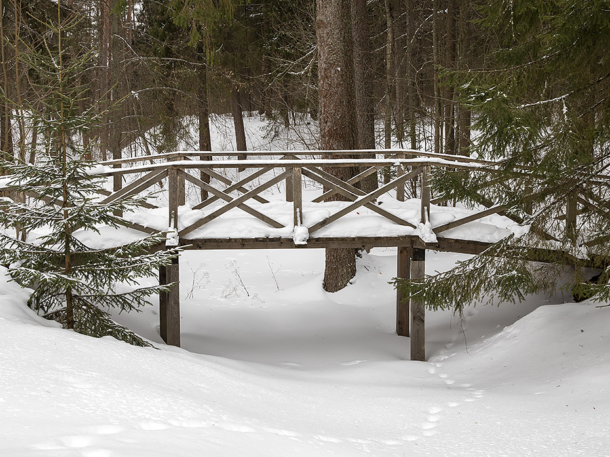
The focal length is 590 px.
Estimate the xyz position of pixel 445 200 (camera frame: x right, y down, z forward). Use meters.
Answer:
(1.90, -0.38, 8.01)

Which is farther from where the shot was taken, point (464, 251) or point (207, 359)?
point (464, 251)

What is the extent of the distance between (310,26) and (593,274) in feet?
35.4

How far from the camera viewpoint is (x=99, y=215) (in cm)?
596

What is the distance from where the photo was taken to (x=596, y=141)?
20.3 ft

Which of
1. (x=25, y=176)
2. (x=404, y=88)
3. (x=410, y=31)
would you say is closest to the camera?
(x=25, y=176)

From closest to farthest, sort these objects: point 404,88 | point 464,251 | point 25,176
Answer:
point 25,176 < point 464,251 < point 404,88

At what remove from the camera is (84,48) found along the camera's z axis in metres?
10.3

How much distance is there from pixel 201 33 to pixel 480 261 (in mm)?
9224

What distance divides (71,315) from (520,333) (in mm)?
5539

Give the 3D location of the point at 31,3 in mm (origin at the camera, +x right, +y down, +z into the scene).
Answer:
(-6234, -5132, 13049)

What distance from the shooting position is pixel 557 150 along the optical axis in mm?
6012

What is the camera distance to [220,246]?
7820 millimetres

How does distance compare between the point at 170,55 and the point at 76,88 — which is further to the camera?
the point at 170,55

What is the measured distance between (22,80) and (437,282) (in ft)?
40.4

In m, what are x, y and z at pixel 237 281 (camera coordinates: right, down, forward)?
(-1.40, 1.10, 12.19)

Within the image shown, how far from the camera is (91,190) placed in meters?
6.10

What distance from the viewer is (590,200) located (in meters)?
6.83

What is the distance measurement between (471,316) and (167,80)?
1181 cm

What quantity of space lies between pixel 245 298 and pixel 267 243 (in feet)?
12.1

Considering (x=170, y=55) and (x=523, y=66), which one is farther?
(x=170, y=55)

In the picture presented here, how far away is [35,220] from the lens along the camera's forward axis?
231 inches

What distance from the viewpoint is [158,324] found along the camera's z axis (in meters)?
9.36
